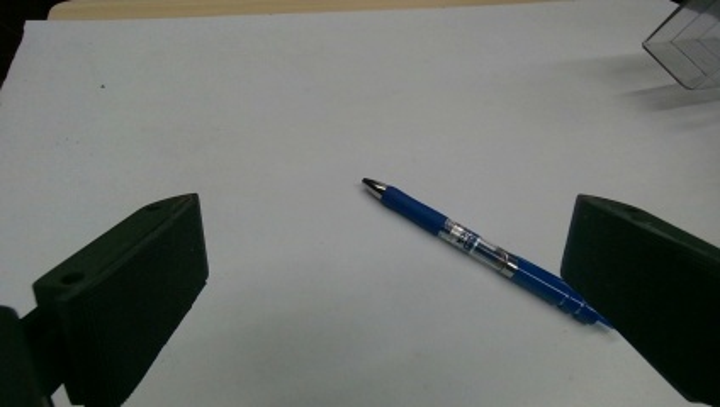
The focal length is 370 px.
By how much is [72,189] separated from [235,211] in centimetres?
8.9

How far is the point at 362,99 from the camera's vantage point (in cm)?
28.7

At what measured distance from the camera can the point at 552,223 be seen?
226 mm

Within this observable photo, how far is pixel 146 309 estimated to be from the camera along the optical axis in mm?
68

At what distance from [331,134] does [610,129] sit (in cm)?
23.0

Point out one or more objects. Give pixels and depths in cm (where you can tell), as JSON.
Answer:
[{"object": "blue pen", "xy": [476, 246], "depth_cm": 19.7}, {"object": "clear holder", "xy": [691, 41]}]

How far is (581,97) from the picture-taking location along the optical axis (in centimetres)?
33.0

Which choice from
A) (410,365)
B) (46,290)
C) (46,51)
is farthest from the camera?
(46,51)

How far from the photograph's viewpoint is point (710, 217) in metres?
0.247

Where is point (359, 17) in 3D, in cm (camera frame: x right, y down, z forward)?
(-0.1, -19.3, 38.0)

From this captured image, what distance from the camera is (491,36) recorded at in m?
0.388

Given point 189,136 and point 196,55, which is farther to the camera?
point 196,55

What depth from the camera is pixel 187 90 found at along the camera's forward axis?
0.881 feet

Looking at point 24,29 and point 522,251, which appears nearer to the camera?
point 522,251

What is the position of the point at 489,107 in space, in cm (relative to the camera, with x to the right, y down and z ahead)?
(10.6, -7.9, 30.0)

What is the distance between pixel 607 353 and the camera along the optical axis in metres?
0.175

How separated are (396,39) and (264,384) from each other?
12.67 inches

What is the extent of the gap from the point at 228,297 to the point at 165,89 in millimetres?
178
